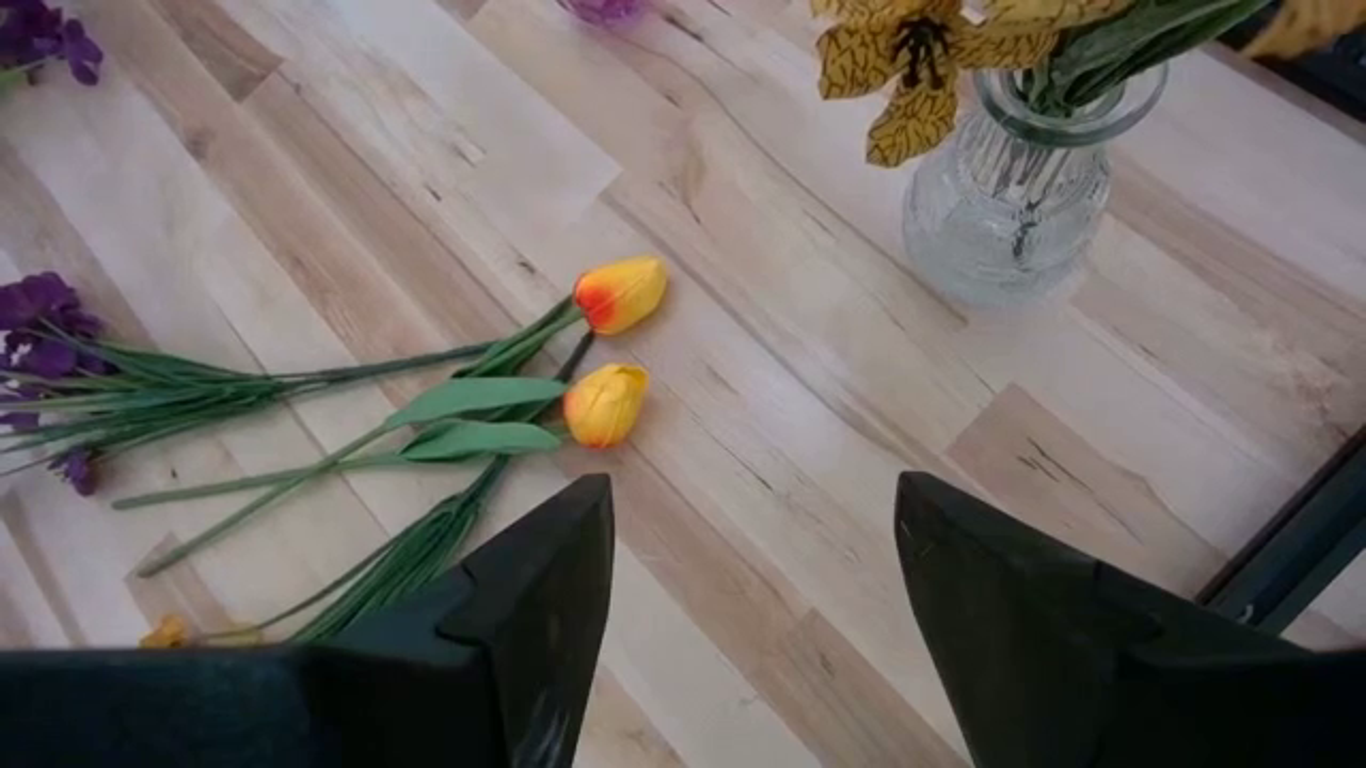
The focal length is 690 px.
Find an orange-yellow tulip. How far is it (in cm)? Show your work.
Position in the image: (605, 397)
Opposite edges: (606, 365), (606, 446)
Apparent span = 446 − 365 = 81 px
Real span ≈ 3.6 cm
Depth = focal length × real span ÷ apparent span = 690 × 3.6 ÷ 81 = 30.7 cm
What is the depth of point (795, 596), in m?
0.30
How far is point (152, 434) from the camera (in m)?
0.38
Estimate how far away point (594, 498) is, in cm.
9.5
